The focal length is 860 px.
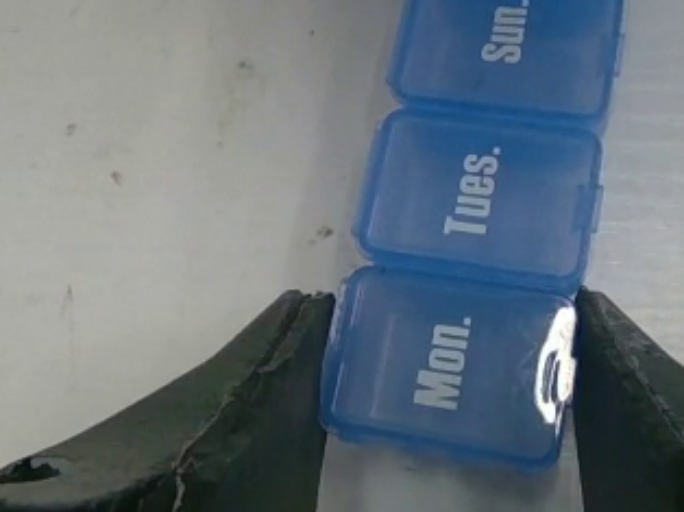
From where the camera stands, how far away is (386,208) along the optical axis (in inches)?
5.74

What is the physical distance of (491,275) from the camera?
13.8cm

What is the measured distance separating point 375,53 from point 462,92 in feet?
0.118

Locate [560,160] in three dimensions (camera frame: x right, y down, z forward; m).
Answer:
(0.037, -0.016, 0.140)

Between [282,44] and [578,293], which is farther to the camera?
[282,44]

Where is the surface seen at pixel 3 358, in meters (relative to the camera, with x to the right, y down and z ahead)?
(-0.066, 0.020, 0.180)

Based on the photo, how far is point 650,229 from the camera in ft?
0.502

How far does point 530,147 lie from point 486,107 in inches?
0.42

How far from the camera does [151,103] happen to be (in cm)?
18.7

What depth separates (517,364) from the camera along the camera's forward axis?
0.431 ft

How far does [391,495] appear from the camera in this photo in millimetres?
153

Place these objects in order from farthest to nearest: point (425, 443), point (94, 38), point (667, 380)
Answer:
point (94, 38) > point (425, 443) > point (667, 380)

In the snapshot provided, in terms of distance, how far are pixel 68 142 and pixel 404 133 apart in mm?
80

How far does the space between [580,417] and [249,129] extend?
90mm

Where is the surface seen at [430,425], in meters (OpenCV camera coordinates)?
(0.014, 0.026, 0.132)

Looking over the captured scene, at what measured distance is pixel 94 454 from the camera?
8.2 centimetres

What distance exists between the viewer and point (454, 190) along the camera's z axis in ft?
0.472

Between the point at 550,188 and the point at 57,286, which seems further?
the point at 57,286

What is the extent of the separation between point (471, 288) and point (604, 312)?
22mm

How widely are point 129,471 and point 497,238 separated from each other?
7.9cm

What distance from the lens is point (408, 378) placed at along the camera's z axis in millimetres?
135

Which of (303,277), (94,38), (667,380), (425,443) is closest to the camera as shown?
(667,380)

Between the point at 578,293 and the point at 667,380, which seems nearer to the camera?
the point at 667,380
